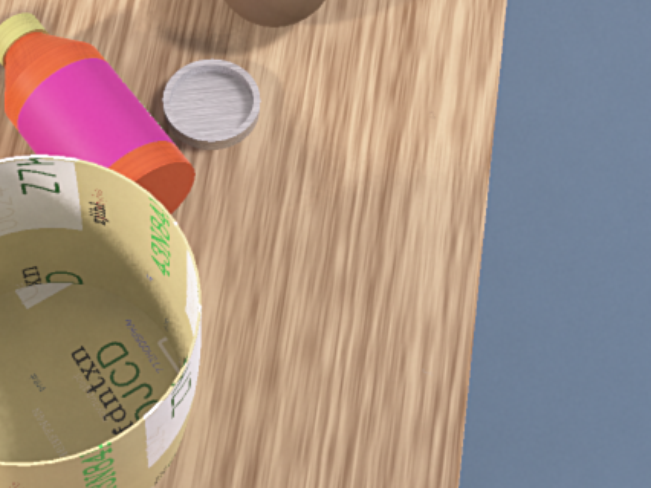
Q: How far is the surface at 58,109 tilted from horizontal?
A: Roughly 27 degrees.
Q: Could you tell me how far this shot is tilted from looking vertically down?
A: Roughly 28 degrees.
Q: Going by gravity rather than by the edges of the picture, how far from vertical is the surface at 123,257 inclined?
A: Roughly 6 degrees.
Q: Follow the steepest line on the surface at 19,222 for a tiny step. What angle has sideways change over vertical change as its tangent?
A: Roughly 4 degrees.
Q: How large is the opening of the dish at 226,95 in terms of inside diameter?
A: Roughly 4.5 centimetres.
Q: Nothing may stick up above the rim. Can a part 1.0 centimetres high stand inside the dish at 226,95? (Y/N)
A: N.
